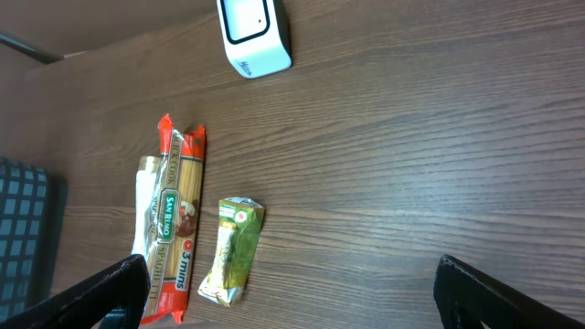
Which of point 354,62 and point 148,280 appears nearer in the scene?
point 148,280

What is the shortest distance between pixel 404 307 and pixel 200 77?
18.96 inches

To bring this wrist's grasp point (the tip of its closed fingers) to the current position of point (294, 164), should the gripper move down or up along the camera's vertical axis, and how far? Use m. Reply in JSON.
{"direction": "up", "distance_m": 0.034}

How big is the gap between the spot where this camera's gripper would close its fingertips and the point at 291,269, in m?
0.315

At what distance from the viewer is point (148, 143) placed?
560 millimetres

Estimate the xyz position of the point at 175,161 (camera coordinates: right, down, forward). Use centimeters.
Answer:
(-17.4, -0.3, 45.2)

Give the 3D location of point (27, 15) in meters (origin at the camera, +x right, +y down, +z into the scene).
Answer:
(-0.594, -0.336, 0.668)

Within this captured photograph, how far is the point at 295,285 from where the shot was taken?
0.384 m

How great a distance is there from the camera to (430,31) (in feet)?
1.259

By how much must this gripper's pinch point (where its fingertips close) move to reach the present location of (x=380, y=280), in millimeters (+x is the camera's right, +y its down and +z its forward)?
(106, 101, 249)

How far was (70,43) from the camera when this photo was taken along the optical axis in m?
0.755

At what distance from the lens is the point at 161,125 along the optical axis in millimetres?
466

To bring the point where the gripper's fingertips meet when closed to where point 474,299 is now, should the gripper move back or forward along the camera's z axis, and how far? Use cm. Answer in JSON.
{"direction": "back", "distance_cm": 2.0}

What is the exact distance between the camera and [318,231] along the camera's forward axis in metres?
0.387

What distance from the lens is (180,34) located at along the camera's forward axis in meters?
0.593

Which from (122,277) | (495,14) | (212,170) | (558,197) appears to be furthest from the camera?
(212,170)

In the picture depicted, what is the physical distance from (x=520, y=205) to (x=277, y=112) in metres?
0.322

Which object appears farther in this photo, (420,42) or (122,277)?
(420,42)

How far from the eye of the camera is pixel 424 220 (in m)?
0.339

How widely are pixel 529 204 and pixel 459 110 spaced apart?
124 mm

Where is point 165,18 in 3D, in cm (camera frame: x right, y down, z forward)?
(-25.9, -30.2, 61.5)

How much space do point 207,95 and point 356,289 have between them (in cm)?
39.1

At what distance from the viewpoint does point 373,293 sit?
0.344 meters

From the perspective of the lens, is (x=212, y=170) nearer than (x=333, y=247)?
No

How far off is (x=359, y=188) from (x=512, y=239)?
0.166 m

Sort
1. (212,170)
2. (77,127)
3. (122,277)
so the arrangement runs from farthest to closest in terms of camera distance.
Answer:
(77,127), (212,170), (122,277)

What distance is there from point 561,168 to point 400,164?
15.4cm
